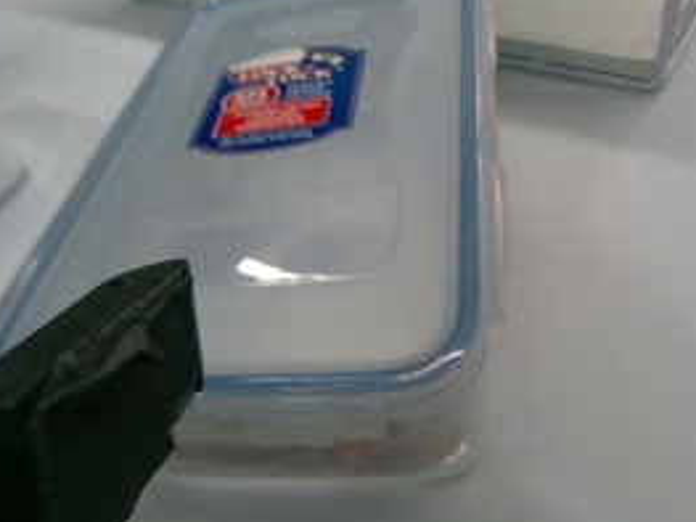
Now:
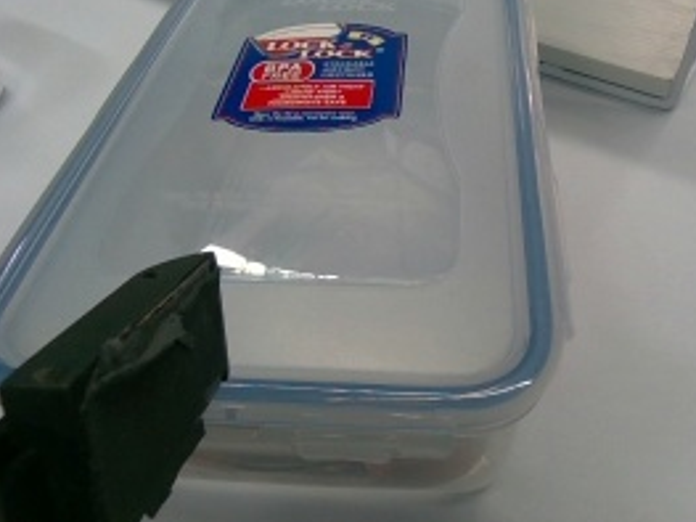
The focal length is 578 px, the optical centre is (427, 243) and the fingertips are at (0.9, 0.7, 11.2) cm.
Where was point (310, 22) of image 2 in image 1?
[278, 50]
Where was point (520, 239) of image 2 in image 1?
[456, 230]
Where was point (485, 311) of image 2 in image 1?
[420, 299]
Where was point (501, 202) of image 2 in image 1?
[441, 198]
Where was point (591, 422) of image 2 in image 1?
[571, 405]
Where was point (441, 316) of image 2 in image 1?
[380, 307]
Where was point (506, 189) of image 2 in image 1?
[447, 185]
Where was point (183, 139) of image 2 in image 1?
[163, 170]
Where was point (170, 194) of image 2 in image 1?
[149, 219]
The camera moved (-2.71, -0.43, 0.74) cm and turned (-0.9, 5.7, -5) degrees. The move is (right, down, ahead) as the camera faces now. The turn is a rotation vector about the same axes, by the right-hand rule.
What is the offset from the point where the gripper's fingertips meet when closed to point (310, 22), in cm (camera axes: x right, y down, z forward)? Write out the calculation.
Match in image 1: (278, 50)
Lens distortion: small
Corrected for the turn = (278, 50) rotated by (0.9, -5.7, 5) degrees = (233, 19)
Shift in x = 233 - 310 = -77 px
Pixels from centre = 233 - 427 = -194 px
Depth = (focal length × move right - pixels from centre × move ahead) / shift = (578 × (-2.71) - (-194) × 0.74) / (-77) = (-1566.38 - (-143.56)) / (-77) = -1422.82 / (-77) = 18.5 cm
Right of the camera = (x - centre x) × depth / focal length = (310 - 427) × 18.5 / 578 = -3.7 cm
Down from the camera = (y - centre y) × depth / focal length = (22 - 243) × 18.5 / 578 = -7.1 cm
Offset = (right, down, depth) - fingertips = (-3.7, -7.1, 18.5) - (0.9, 0.7, 11.2) = (-4.6, -7.8, 7.3) cm
Between the fingers? no
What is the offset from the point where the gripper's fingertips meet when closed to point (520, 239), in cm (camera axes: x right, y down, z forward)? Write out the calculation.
Match in image 1: (456, 230)
Lens distortion: small
Corrected for the turn = (456, 230) rotated by (0.9, -5.7, 5) degrees = (400, 221)
Shift in x = 400 - 520 = -120 px
Pixels from centre = 400 - 427 = -27 px
Depth = (focal length × move right - pixels from centre × move ahead) / shift = (578 × (-2.71) - (-27) × 0.74) / (-120) = (-1566.38 - (-19.98)) / (-120) = -1546.4 / (-120) = 12.9 cm
Right of the camera = (x - centre x) × depth / focal length = (520 - 427) × 12.9 / 578 = 2.1 cm
Down from the camera = (y - centre y) × depth / focal length = (239 - 243) × 12.9 / 578 = -0.1 cm
Offset = (right, down, depth) - fingertips = (2.1, -0.1, 12.9) - (0.9, 0.7, 11.2) = (1.2, -0.8, 1.7) cm
Between the fingers? no
